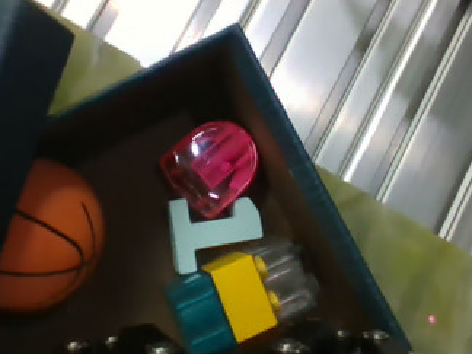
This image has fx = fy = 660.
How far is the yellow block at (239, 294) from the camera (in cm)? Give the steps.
Actual size: about 1.9 cm
Edge pixels: (222, 303), (263, 284)
Size in the image = sqrt((263 - 222)^2 + (303 - 284)^2) = 45 px
Depth = focal length * actual size / size in the image = 660 * 1.9 / 45 = 27.9 cm
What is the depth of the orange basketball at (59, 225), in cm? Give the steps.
Actual size: about 5.4 cm
Edge pixels: (31, 311), (77, 174)
Size in the image = sqrt((77 - 31)^2 + (311 - 174)^2) = 145 px
Depth = focal length * actual size / size in the image = 660 * 5.4 / 145 = 24.6 cm
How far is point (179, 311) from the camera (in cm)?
27.2
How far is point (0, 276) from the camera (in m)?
0.236
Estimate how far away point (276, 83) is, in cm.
32.7
